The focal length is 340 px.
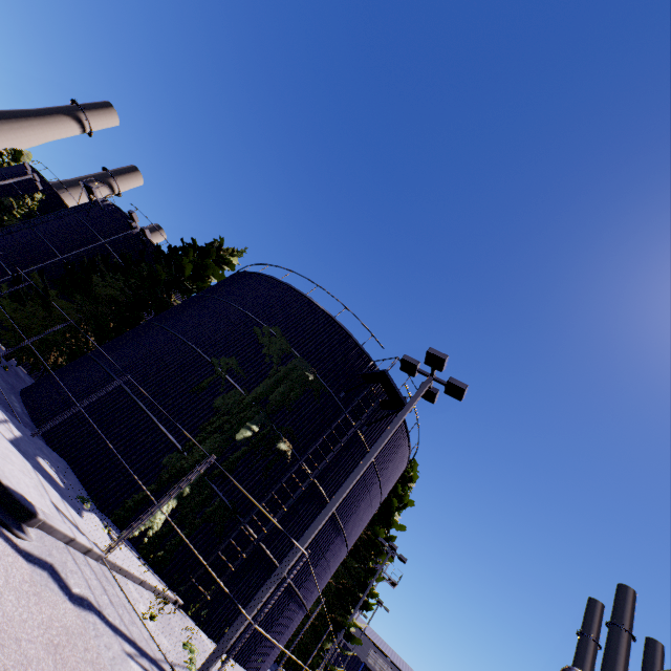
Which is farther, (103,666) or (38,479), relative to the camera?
(38,479)

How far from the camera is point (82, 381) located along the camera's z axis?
1412cm

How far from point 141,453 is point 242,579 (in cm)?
591

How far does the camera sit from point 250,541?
41.3 feet

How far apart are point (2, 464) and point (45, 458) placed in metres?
3.77

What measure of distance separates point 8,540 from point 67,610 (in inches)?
56.0

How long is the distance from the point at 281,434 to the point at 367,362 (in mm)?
5822

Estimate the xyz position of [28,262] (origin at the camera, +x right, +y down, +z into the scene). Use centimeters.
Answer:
(-2201, -523, 2408)

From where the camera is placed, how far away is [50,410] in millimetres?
12914

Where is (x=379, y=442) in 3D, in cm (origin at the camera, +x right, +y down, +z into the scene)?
(130, 321, 1003)

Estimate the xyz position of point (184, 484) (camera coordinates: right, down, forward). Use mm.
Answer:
(-3930, 3876, 8703)

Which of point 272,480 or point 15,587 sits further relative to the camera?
point 272,480

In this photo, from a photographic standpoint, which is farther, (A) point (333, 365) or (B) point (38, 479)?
(A) point (333, 365)

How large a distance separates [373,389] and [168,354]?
389 inches

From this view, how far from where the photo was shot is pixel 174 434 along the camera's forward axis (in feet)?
41.7

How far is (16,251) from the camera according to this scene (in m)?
24.3

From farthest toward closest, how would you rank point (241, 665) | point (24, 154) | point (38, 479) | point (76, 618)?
point (24, 154) → point (241, 665) → point (38, 479) → point (76, 618)

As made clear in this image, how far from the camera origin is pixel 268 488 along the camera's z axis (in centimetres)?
1334

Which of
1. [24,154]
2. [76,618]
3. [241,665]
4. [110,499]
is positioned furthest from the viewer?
[24,154]

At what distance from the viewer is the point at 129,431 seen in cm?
1243

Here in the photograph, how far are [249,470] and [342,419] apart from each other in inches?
188

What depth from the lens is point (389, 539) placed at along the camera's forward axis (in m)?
27.0

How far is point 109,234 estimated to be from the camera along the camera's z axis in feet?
89.3
